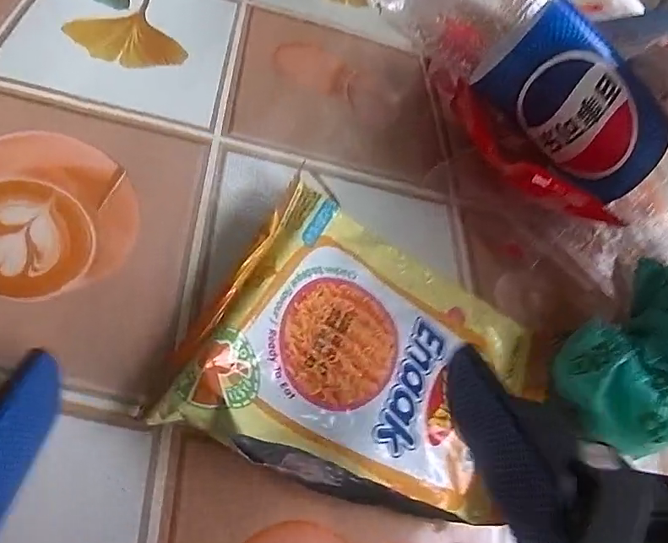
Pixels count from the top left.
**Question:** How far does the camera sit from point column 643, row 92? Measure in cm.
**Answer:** 18.1 centimetres

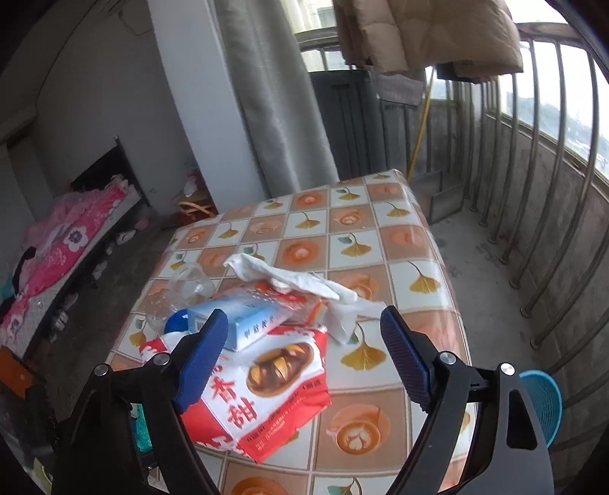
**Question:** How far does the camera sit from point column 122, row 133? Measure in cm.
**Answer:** 152.1 centimetres

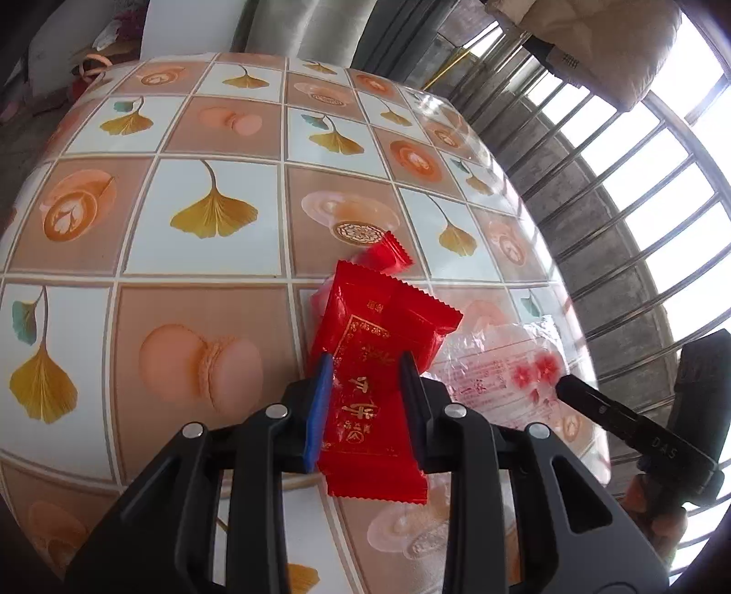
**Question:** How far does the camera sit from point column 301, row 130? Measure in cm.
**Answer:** 21.9 centimetres

